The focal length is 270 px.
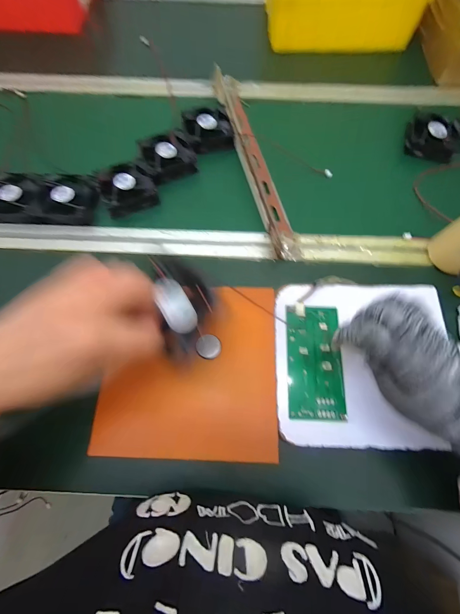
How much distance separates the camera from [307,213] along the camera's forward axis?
0.539 m

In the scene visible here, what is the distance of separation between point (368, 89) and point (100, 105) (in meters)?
0.530

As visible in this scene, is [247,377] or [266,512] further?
[247,377]

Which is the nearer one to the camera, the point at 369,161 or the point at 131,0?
the point at 369,161

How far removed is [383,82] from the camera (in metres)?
0.593

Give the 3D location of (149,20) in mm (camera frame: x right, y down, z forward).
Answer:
(-188, -672, 640)

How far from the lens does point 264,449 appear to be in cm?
29.2

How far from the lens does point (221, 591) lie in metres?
0.184

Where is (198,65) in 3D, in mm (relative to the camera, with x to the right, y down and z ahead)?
(-77, -600, 678)

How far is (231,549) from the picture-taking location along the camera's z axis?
0.205 m

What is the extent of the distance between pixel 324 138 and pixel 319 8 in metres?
0.254

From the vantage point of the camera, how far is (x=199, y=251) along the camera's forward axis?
15.48 inches

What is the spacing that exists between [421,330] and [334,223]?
0.360 m

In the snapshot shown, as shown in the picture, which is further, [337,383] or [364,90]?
[364,90]

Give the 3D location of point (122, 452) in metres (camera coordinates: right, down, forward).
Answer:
(-0.114, 0.154, 0.291)

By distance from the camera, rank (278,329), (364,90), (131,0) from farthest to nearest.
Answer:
(131,0) > (364,90) > (278,329)

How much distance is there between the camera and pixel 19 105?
20.04 inches

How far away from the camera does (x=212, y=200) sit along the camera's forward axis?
0.509 meters

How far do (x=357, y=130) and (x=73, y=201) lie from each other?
49.4cm

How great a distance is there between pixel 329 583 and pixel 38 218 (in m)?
0.530

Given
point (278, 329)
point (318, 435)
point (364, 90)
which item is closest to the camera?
point (318, 435)

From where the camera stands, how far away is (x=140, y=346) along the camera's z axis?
0.203 meters

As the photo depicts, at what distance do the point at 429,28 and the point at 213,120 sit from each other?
1.599 feet
